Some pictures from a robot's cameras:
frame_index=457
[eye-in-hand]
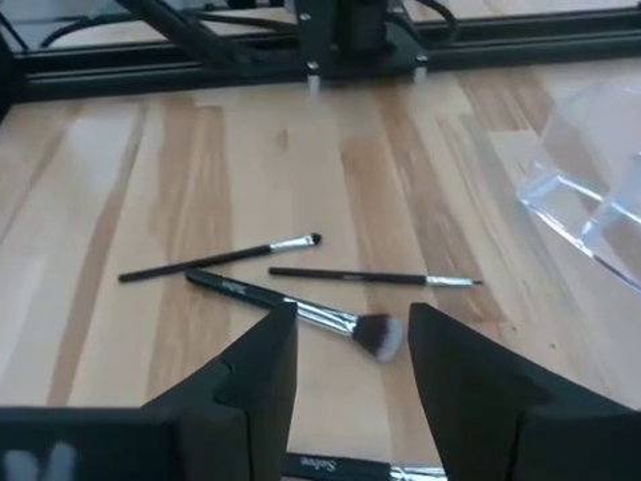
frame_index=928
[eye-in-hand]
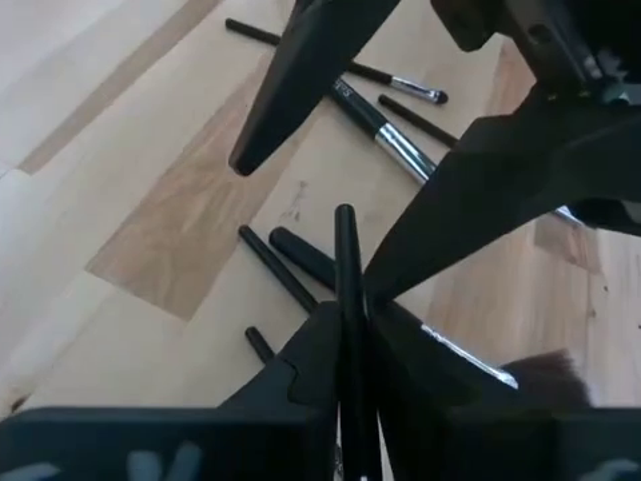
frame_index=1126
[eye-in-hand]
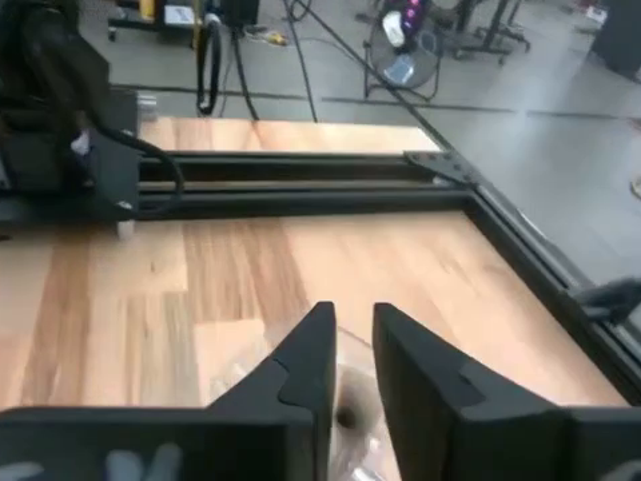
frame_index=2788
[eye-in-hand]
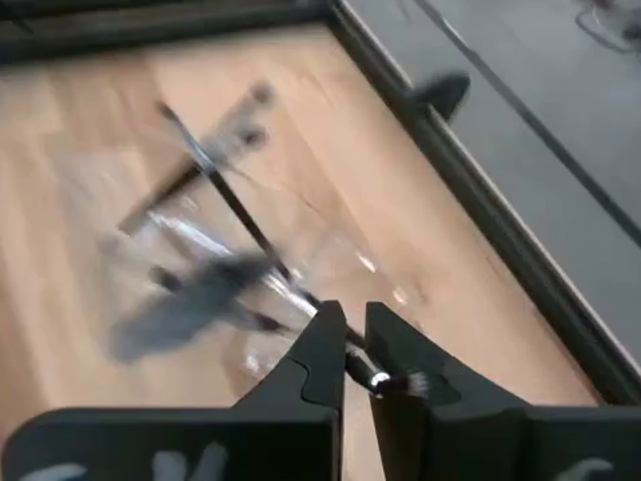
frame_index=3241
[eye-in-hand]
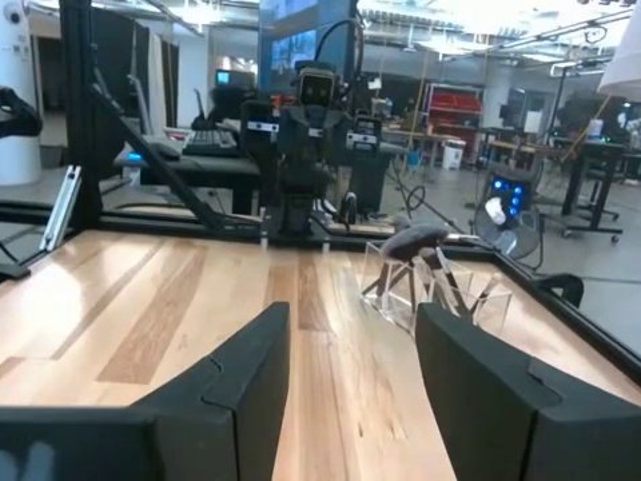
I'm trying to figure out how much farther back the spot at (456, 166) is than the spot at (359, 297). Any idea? 4.11 metres
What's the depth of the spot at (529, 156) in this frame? 4.47 metres
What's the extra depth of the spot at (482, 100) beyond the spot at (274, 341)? 4.60 metres
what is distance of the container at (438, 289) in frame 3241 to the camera 0.48 metres
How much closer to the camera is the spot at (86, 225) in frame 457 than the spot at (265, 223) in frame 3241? 0.44 metres
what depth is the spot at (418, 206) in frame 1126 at 0.41 metres
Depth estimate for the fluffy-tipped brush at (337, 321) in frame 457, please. 0.26 metres
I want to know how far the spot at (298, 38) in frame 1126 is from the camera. 3.62 metres
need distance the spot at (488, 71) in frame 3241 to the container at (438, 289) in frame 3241 4.91 metres
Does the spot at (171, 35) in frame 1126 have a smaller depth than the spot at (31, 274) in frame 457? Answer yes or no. no
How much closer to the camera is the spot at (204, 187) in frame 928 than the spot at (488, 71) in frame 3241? 4.50 metres
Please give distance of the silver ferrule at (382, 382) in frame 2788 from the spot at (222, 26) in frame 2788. 0.40 metres
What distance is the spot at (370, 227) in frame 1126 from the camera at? 0.38 metres
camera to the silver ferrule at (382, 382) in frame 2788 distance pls 0.08 metres
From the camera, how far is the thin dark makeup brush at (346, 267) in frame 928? 0.12 metres
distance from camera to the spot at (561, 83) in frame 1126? 4.07 metres
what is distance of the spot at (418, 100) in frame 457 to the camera 0.41 metres
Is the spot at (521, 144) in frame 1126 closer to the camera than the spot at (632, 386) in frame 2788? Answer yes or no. no
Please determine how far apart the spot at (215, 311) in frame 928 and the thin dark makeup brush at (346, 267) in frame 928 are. 0.07 metres
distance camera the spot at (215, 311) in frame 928 0.17 metres
